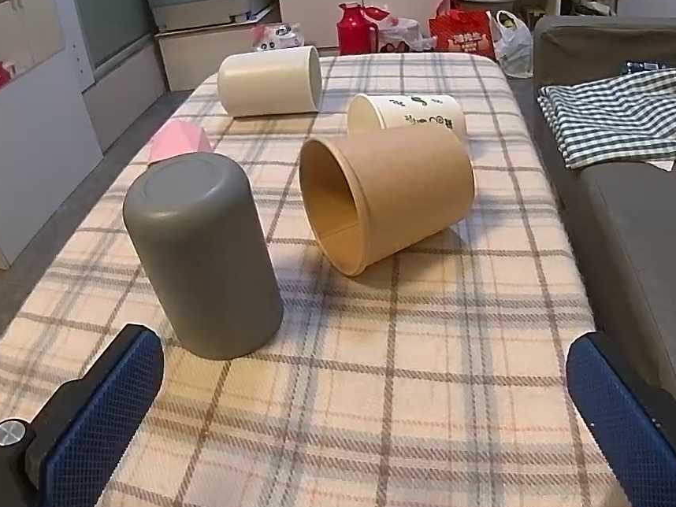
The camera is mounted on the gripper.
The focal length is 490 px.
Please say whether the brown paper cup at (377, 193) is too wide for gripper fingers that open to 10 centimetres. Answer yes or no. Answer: No
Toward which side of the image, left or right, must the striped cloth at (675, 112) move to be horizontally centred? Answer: Left
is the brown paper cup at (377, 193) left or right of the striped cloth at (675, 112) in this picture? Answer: Left
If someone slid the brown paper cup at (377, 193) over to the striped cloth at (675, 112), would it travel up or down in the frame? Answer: Up
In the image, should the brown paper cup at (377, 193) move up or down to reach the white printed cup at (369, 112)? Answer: Up
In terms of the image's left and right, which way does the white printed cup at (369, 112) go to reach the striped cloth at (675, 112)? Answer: Right
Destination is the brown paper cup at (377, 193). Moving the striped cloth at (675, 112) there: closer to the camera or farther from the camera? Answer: Closer
